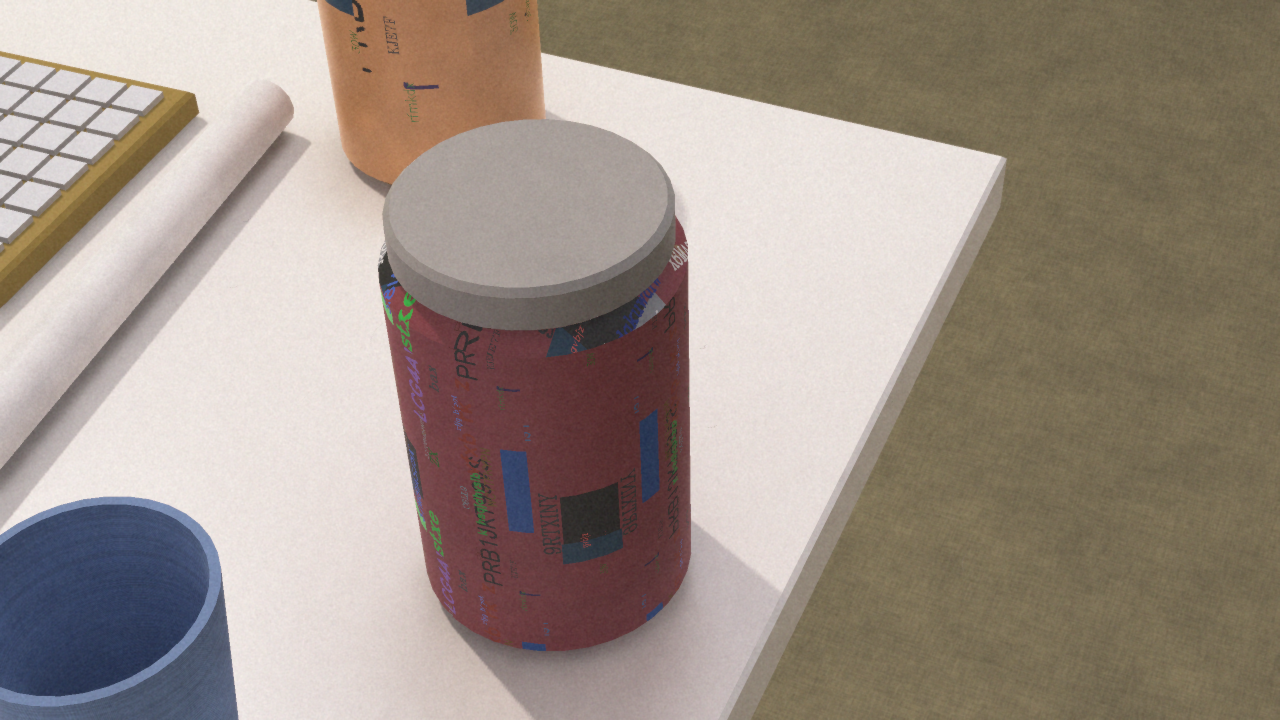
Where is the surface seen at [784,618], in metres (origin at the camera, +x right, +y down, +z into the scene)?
(0.048, 0.085, 0.572)

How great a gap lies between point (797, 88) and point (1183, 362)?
0.575 m

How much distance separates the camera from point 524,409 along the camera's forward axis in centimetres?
47.5

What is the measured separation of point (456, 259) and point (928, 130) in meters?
1.509

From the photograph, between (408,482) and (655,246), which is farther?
(408,482)

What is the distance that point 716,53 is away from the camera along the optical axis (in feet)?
6.683

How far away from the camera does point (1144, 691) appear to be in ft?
4.412

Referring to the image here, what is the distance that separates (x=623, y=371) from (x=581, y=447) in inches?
1.06

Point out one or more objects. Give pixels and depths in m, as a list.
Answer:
- jar (543, 378): 0.467 m

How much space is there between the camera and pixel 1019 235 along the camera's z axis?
1.768m

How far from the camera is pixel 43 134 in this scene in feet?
2.446

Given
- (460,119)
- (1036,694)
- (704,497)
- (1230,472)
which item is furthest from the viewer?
(1230,472)

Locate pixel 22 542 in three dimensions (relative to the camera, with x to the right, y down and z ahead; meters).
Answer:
(-0.166, 0.049, 0.466)

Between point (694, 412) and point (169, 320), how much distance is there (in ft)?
0.693

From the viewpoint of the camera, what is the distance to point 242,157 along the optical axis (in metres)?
0.729

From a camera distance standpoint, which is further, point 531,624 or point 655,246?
point 531,624

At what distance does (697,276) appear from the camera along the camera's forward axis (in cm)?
69.0

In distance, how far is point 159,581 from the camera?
486mm
